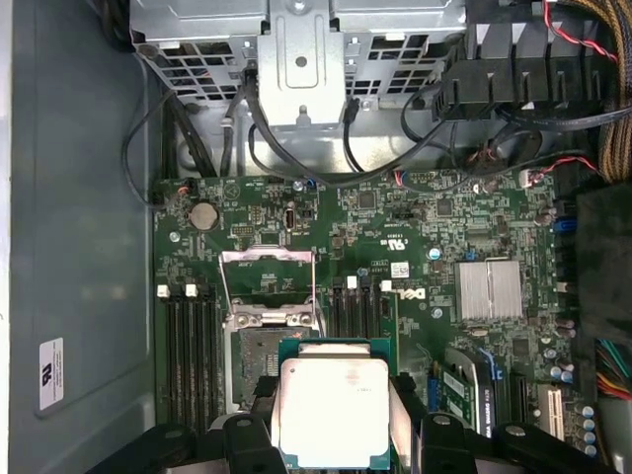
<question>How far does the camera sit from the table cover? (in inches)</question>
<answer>No table cover in view</answer>
